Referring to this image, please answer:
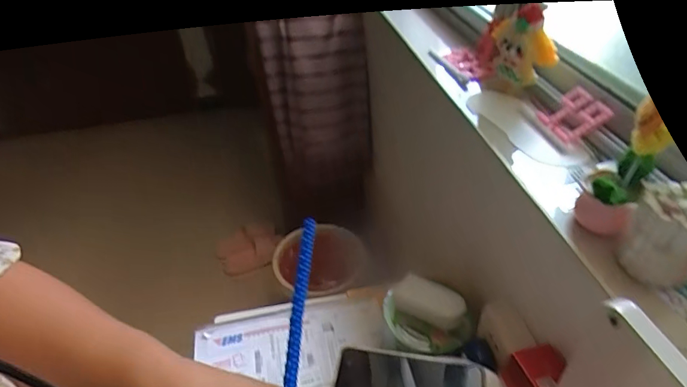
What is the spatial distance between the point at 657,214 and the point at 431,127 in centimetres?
101.1

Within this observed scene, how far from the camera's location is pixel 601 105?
0.533m

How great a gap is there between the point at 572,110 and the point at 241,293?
1.395 meters

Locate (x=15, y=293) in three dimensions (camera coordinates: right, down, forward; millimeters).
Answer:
(-236, 72, 315)

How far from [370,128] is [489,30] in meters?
0.655

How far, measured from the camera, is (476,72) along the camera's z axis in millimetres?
711

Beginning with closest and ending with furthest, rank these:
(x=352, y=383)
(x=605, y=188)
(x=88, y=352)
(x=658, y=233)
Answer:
(x=88, y=352), (x=658, y=233), (x=605, y=188), (x=352, y=383)

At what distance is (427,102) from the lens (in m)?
1.204

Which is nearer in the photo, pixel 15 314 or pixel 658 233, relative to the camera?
pixel 15 314

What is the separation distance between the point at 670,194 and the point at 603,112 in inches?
8.25

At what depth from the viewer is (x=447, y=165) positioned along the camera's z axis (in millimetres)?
1431

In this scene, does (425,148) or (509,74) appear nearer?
(509,74)

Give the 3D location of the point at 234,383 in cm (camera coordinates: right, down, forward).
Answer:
(-6.6, 11.4, 26.3)

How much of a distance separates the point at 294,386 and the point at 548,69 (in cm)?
52.2

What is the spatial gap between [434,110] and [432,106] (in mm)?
27

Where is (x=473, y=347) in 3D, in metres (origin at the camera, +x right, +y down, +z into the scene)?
(0.174, 0.207, 0.586)

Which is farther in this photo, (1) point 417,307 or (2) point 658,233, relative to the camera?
(1) point 417,307

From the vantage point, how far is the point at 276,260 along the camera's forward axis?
1.299 m

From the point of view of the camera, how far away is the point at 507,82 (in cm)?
65.1

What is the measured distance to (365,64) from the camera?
1090 mm

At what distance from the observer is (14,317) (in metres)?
0.304

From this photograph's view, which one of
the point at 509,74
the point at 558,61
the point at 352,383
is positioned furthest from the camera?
the point at 509,74

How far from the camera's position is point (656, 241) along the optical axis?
354mm
